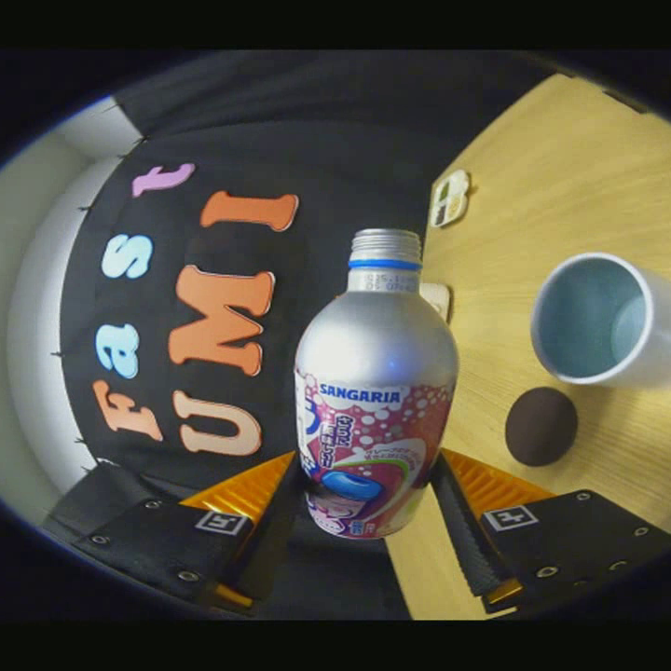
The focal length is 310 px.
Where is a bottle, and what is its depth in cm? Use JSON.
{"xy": [375, 357], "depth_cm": 9.5}
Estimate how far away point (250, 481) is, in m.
0.107
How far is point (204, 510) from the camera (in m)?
0.075
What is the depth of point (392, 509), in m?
0.116
